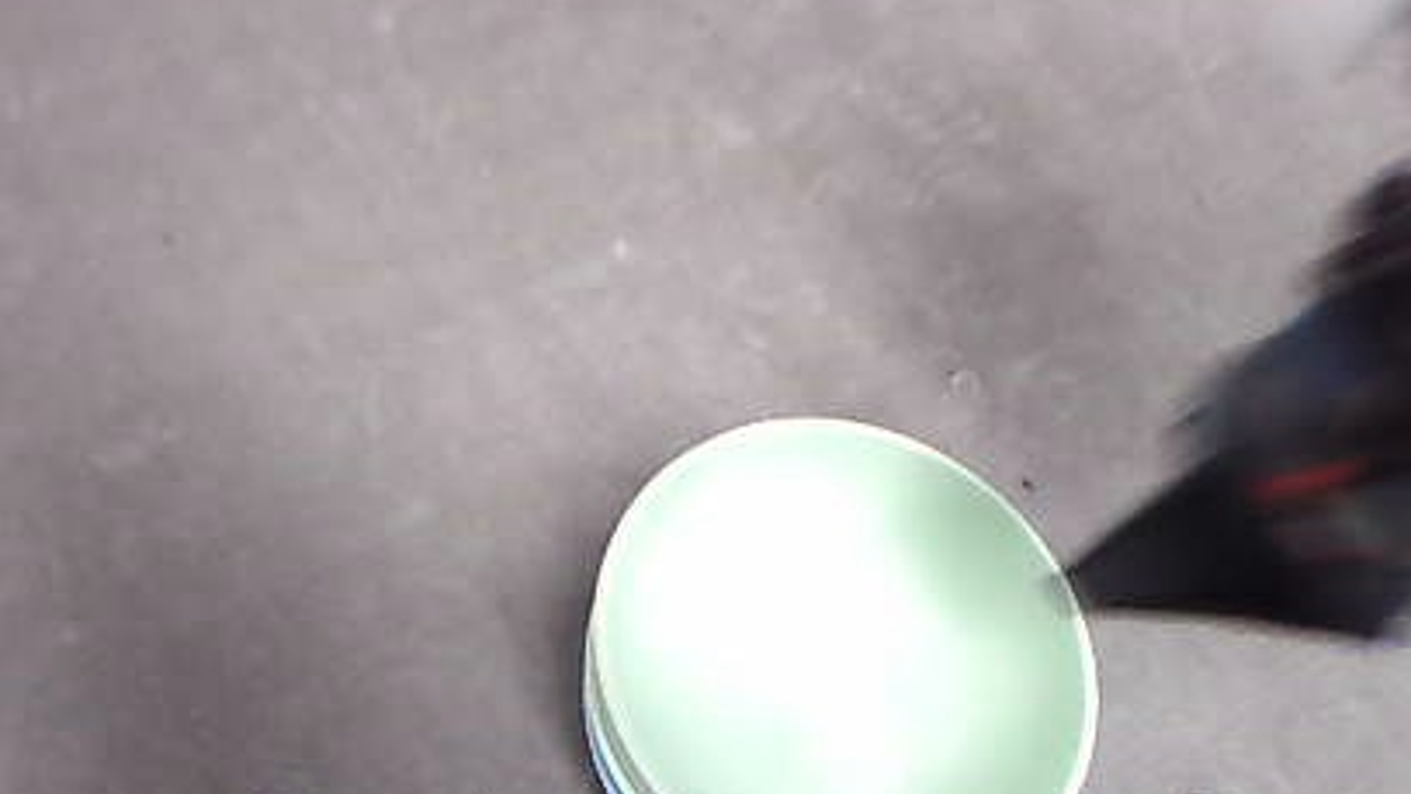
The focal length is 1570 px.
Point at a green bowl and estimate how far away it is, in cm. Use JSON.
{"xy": [837, 643], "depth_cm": 49.7}
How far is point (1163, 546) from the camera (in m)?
0.37
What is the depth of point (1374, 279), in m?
0.32
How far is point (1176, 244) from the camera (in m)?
0.61
